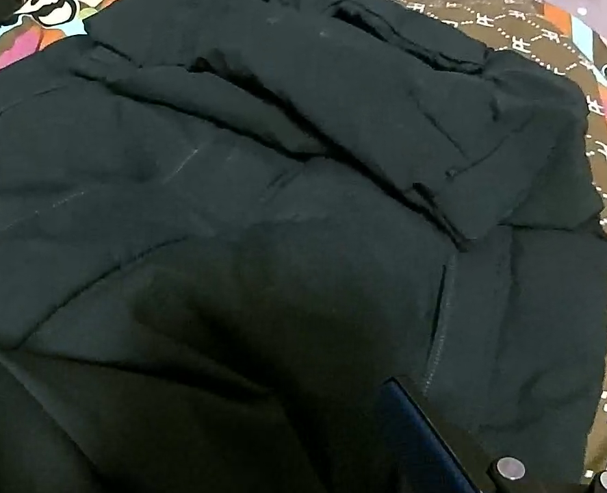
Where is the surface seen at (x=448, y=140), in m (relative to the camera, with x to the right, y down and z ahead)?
(0.092, -0.064, 0.246)

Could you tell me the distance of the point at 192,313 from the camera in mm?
173

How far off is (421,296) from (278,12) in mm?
249

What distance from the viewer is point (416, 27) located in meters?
0.361

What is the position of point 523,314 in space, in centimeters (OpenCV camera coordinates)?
(12.1, 3.4, 20.3)

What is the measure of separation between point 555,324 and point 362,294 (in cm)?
11.8

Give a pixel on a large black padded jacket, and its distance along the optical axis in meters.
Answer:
(211, 194), 0.224 meters

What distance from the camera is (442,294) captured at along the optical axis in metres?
0.196

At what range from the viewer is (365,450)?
0.149 m

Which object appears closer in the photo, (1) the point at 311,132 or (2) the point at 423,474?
(2) the point at 423,474

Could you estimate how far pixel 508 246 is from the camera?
232 mm

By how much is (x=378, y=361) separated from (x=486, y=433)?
2.38 inches

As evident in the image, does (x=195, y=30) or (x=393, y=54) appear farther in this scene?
(x=195, y=30)

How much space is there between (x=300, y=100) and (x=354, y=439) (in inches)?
7.59

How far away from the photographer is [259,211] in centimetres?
22.3

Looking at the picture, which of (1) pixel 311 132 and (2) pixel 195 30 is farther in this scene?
(2) pixel 195 30

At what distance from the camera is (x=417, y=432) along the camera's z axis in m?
0.094

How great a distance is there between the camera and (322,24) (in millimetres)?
291
